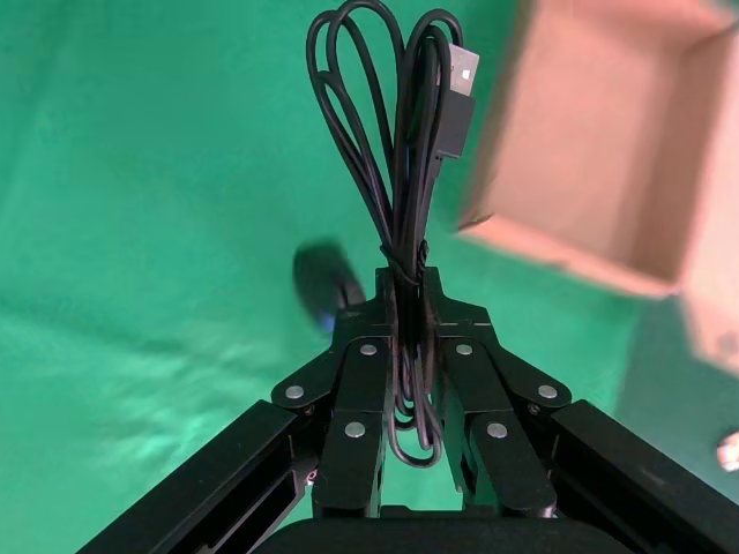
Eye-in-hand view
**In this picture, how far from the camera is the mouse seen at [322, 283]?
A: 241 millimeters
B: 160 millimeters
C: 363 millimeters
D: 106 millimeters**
C: 363 millimeters

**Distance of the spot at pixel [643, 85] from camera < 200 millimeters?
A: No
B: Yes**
A: No

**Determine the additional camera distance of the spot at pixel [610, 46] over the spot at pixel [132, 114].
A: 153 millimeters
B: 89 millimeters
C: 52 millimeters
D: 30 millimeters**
B: 89 millimeters

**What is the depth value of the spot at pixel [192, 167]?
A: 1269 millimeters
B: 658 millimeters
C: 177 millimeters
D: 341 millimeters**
D: 341 millimeters

